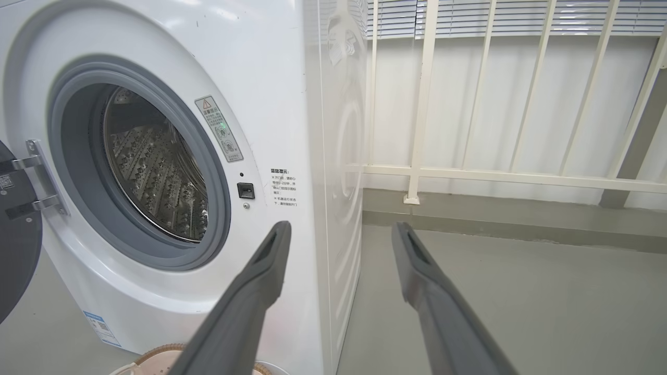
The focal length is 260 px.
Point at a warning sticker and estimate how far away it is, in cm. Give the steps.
Location: (207, 105)
Edge pixels: (202, 98), (237, 160)
Size in pixels = sqrt((237 - 202)^2 + (160 - 98)^2) = 71 px
Real size ≈ 8.6 cm
Depth = focal length * real size / size in pixels = 260 * 8.6 / 71 = 31.5 cm
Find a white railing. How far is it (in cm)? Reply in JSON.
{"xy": [415, 171], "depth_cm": 124.8}
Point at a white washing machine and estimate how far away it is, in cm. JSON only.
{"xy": [181, 102], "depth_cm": 32.6}
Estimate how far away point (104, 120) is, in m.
0.474
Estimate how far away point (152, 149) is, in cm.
72.1
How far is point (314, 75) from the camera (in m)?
0.280
